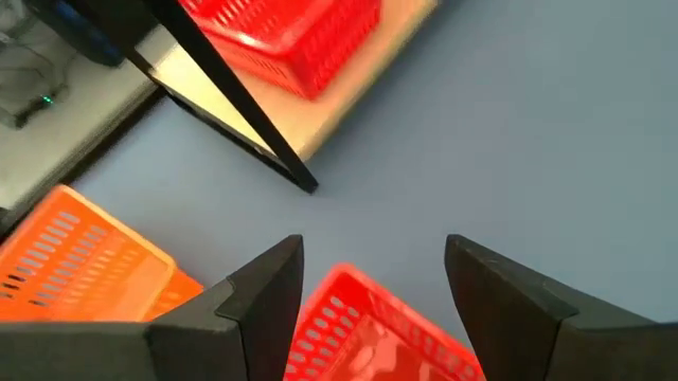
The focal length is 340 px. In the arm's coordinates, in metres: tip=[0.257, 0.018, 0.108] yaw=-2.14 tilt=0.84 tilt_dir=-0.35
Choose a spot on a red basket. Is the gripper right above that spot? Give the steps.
Red basket: pixel (370, 333)
Where the gripper would land: (395, 293)
Offset right in the image ≈ -0.021 m
Offset up in the image ≈ -0.015 m
Image right, in the arm's axes = (cos(yaw), sin(yaw)) = (cos(-2.14), sin(-2.14)) = (-0.539, -0.842)
Image up, in the arm's axes = (-sin(yaw), cos(yaw)) = (0.842, -0.539)
Move = offset right × image right + offset up × image up = -0.021 × (-0.539, -0.842) + (-0.015) × (0.842, -0.539) = (-0.001, 0.026) m
New position = tip + move = (0.257, 0.018) + (-0.001, 0.026) = (0.256, 0.044) m
Distance to move = √((-0.001)² + 0.026²) = 0.026 m
Lined up (within 0.02 m)? 0.026 ≥ 0.02, so no
